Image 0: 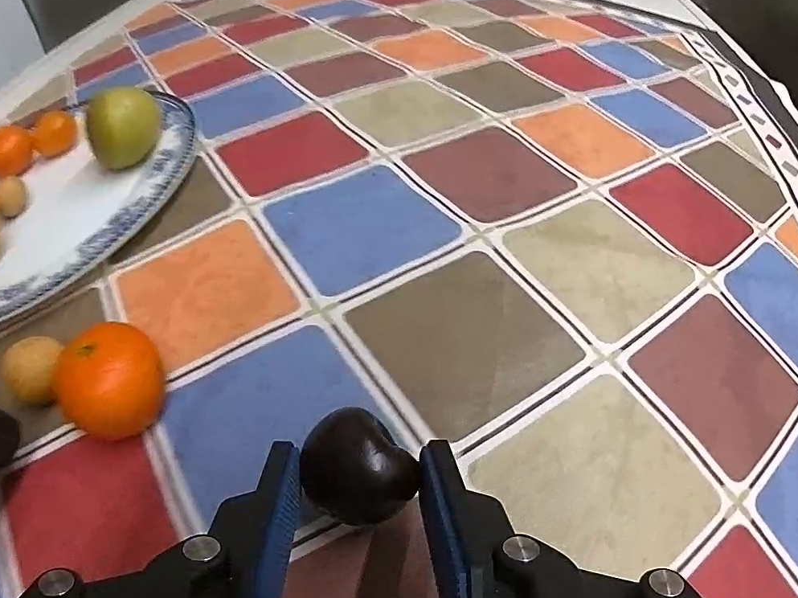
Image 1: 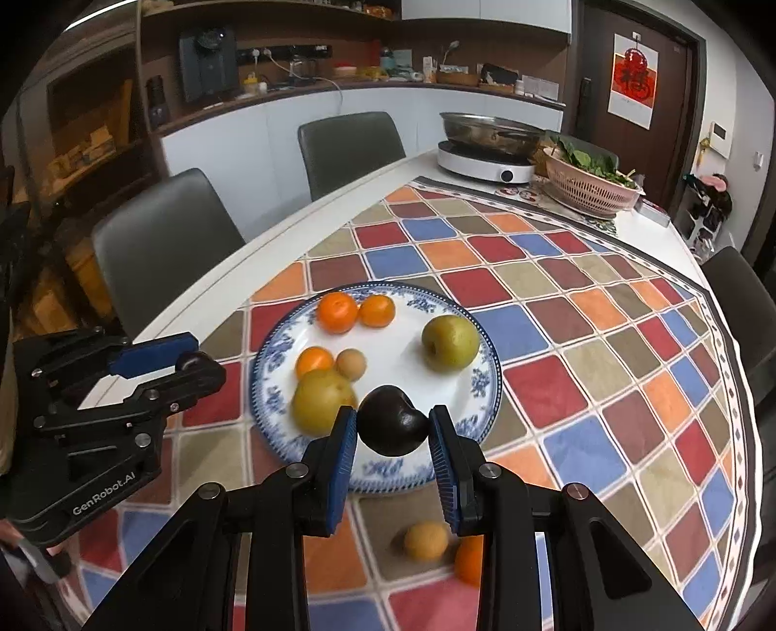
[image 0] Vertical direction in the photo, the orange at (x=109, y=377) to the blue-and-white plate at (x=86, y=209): up.
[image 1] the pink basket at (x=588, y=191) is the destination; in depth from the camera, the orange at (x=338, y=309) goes farther
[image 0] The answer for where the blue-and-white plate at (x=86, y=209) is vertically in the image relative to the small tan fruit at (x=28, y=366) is up.
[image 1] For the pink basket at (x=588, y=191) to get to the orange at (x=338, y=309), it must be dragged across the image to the left.
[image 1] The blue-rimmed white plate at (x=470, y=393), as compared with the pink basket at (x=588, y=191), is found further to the left in the image.
